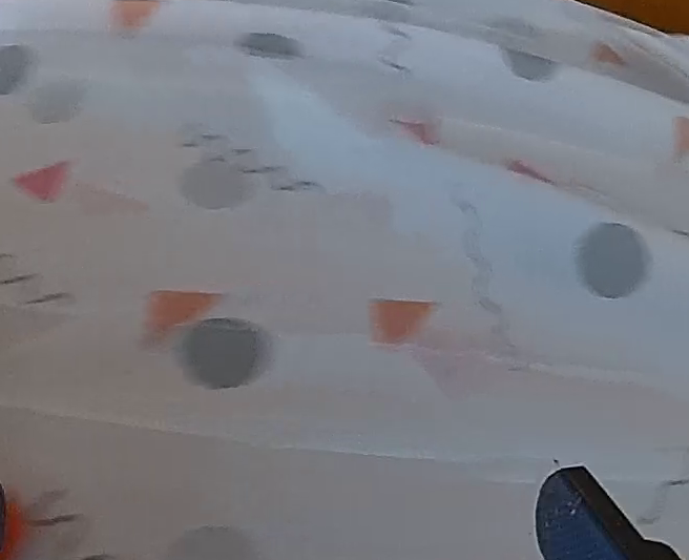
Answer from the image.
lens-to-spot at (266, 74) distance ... 0.307 meters.
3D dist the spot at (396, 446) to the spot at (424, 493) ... 0.020 meters.
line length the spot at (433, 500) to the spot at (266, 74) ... 0.213 meters.
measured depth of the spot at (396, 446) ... 0.220 meters.
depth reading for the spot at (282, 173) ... 0.291 meters.
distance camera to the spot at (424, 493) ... 0.212 meters.
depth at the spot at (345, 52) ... 0.316 meters.
